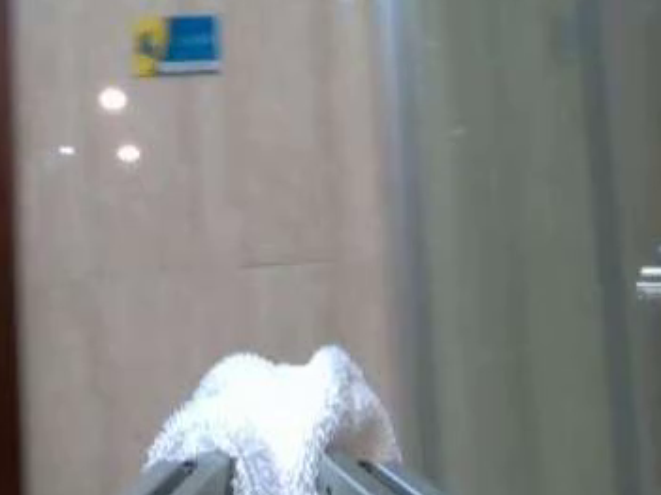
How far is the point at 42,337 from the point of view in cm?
76.5

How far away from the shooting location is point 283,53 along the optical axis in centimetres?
88.5

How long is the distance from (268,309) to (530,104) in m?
0.379

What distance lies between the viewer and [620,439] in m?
0.549

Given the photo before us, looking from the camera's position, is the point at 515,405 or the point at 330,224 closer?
the point at 515,405

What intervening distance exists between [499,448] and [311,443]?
0.596 metres

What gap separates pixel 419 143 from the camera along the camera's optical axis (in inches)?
34.94

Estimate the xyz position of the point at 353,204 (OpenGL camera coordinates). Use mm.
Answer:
(30, 47, -896)

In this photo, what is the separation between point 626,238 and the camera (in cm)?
54.8

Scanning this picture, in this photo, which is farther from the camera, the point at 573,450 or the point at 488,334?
the point at 488,334

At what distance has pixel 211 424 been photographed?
0.595 ft

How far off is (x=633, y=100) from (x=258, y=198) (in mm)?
469

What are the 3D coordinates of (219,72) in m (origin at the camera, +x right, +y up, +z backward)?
(-0.157, 0.186, -0.859)

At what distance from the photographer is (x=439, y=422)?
0.841 m

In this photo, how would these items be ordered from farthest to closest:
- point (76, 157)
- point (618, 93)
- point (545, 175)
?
point (76, 157) → point (545, 175) → point (618, 93)

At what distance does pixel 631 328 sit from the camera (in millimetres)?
537

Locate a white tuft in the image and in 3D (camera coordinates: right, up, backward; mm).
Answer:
(277, 433), at (-16, -41, -180)

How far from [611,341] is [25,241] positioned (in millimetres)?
674
